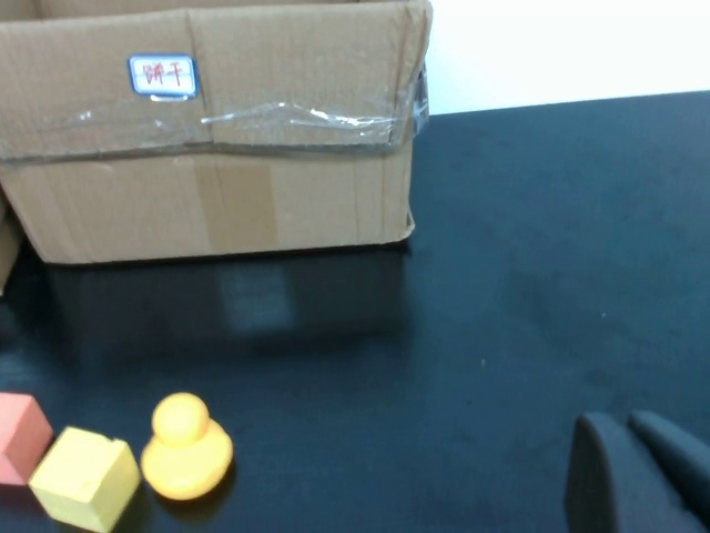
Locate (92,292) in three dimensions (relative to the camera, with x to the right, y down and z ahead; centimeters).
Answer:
(-18.8, 0.8, 48.9)

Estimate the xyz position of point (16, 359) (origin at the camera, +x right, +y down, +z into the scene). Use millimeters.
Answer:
(-220, 51, 443)

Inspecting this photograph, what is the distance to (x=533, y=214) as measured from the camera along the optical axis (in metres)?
0.549

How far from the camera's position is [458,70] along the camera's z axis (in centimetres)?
66.7

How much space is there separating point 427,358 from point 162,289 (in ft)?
0.653

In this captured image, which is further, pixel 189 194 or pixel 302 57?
pixel 189 194

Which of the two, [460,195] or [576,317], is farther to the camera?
[460,195]

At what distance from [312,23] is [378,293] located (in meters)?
0.189

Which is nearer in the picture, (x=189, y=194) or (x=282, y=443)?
(x=282, y=443)

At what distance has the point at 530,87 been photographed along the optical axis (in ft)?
2.250

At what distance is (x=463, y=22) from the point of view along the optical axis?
0.635 metres

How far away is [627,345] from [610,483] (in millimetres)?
383

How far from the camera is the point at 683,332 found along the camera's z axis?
456 millimetres

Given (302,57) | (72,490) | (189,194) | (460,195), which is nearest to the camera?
(72,490)

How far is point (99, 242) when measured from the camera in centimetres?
49.8

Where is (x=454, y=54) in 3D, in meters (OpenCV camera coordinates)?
(0.098, -0.220, 0.656)

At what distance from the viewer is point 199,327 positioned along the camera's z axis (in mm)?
463

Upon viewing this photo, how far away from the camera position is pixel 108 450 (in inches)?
13.91

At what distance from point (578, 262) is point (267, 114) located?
10.03 inches

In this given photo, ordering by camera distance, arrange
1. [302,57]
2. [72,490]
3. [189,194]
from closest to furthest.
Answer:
[72,490]
[302,57]
[189,194]

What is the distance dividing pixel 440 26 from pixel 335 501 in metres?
0.458

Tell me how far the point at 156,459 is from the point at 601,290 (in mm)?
322

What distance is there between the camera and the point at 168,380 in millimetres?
430
